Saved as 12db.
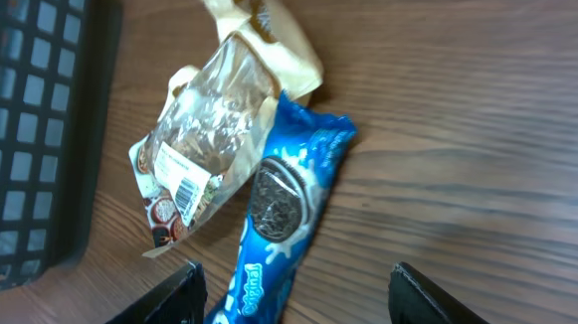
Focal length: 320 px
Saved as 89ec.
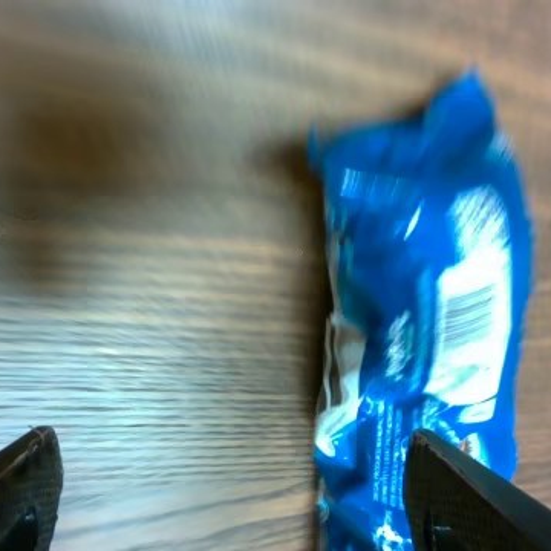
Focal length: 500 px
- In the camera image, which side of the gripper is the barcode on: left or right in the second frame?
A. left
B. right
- B.
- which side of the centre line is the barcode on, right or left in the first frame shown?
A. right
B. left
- B.
